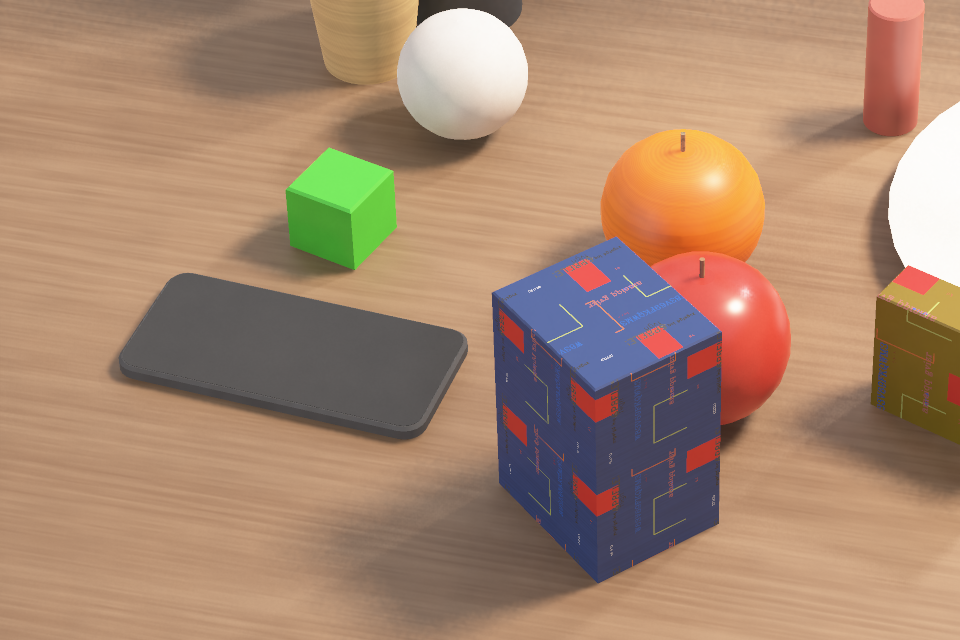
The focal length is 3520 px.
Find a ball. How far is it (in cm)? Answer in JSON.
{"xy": [462, 74], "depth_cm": 175.9}
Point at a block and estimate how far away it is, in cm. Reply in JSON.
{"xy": [341, 208], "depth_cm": 170.7}
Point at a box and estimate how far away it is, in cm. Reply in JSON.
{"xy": [608, 407], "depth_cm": 149.5}
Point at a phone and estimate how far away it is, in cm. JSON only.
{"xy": [295, 355], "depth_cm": 167.1}
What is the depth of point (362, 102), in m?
1.832
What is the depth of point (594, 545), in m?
1.546
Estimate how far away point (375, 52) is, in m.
1.828
